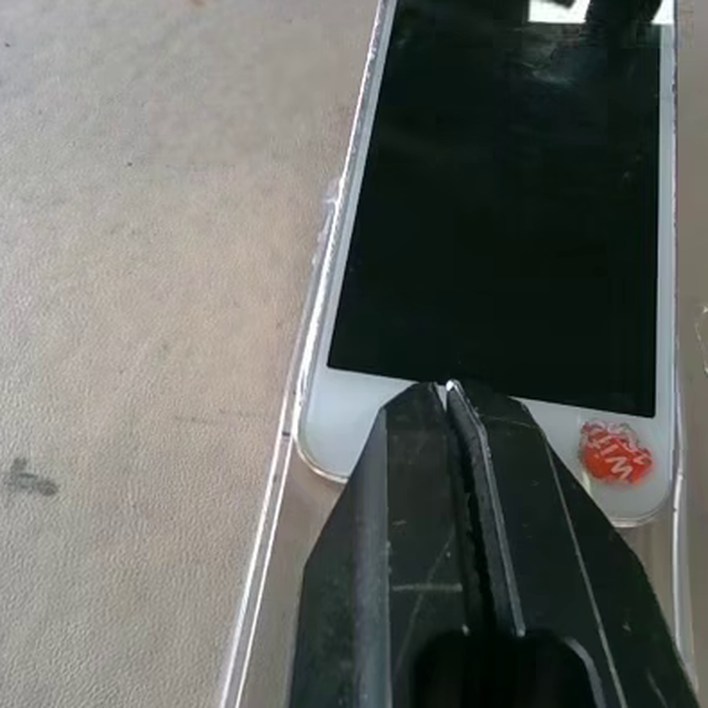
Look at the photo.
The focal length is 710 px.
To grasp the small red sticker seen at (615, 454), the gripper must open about 1.1cm.
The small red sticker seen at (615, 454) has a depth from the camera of 10.5cm.
